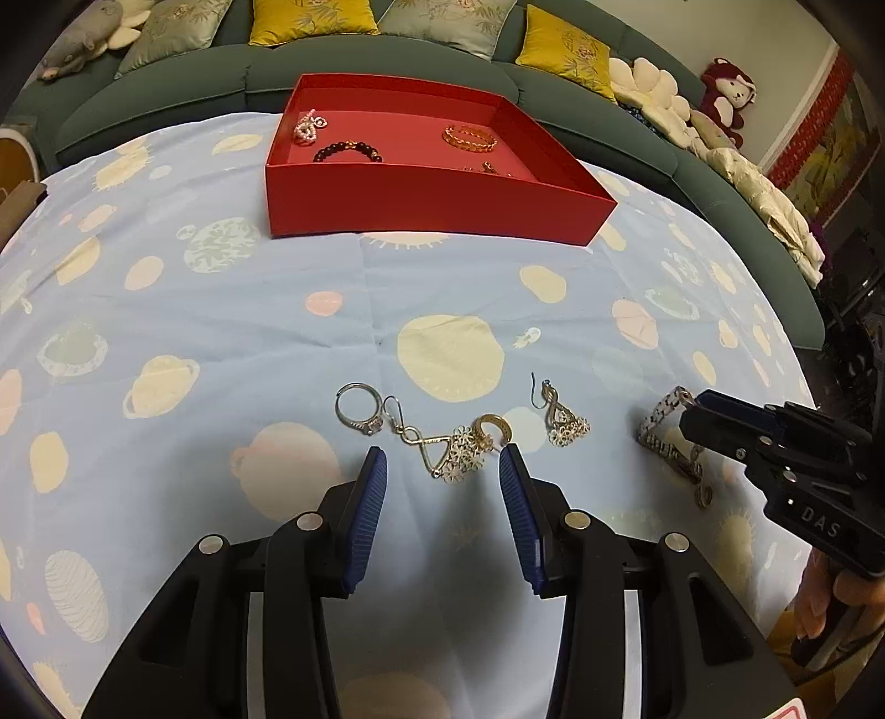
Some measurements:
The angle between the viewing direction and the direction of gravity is 34°.
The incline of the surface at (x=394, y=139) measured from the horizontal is 1°.
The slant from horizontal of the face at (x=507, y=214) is 89°.
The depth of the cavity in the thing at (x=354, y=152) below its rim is 4.8 centimetres.
